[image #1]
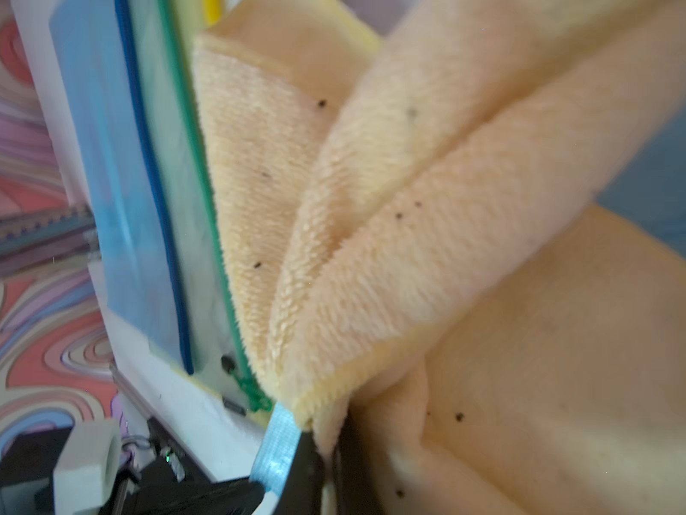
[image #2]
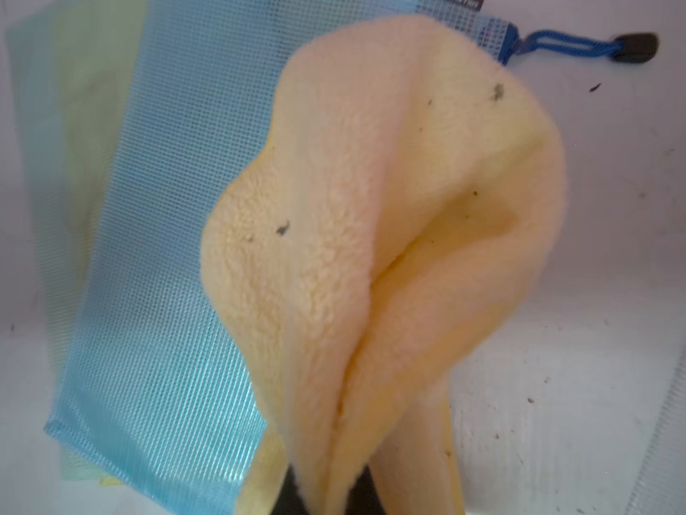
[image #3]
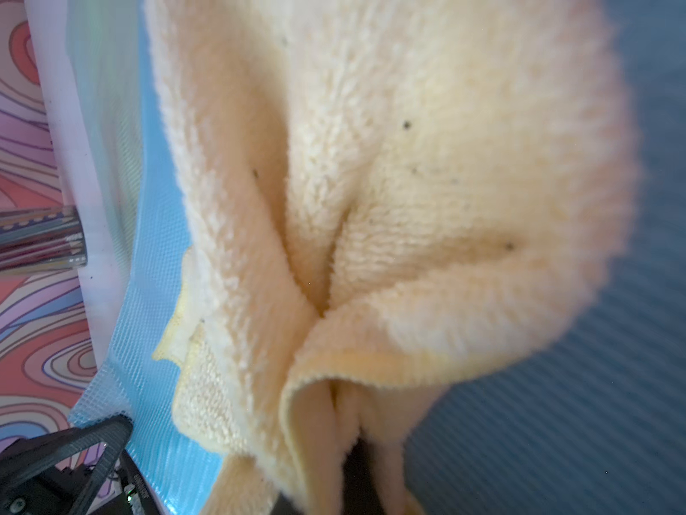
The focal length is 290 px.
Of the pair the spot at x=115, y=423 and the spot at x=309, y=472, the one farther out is the spot at x=115, y=423.
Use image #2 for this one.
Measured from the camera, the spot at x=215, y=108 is 20.3 centimetres away.
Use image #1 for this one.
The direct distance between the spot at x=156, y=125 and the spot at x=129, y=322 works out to 30.1 centimetres.
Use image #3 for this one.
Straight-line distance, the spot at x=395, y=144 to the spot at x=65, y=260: 48.6 centimetres.
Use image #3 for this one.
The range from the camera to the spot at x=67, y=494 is 19.5 centimetres.
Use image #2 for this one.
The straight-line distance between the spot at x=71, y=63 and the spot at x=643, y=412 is 44.6 centimetres.
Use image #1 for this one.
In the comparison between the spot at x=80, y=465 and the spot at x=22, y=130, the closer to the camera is the spot at x=80, y=465.
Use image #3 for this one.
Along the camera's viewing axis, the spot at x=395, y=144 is 5.6 centimetres out.
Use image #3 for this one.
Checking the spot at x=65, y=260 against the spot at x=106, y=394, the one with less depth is the spot at x=106, y=394.
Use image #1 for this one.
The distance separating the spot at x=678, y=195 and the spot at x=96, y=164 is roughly 46.5 centimetres.
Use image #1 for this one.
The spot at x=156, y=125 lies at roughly 22.3 centimetres from the camera.
